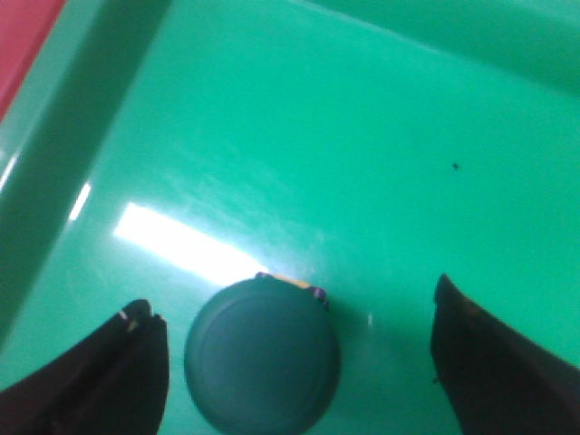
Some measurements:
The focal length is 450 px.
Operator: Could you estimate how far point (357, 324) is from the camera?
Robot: 0.177 m
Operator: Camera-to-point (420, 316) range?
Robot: 0.177 m
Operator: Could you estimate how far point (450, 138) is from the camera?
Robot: 0.193 m
